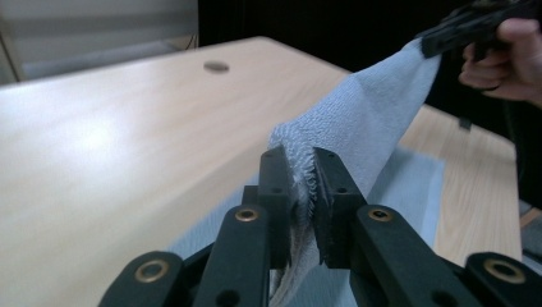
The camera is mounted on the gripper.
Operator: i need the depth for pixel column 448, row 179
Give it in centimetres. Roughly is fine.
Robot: approximately 39 centimetres
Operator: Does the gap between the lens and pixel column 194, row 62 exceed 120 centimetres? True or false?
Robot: false
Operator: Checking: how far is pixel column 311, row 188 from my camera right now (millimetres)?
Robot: approximately 100 millimetres
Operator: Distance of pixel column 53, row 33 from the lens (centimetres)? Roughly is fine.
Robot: approximately 124 centimetres
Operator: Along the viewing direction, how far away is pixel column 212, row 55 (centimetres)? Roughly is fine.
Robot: approximately 56 centimetres
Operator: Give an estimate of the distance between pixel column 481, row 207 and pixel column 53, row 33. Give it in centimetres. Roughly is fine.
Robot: approximately 165 centimetres
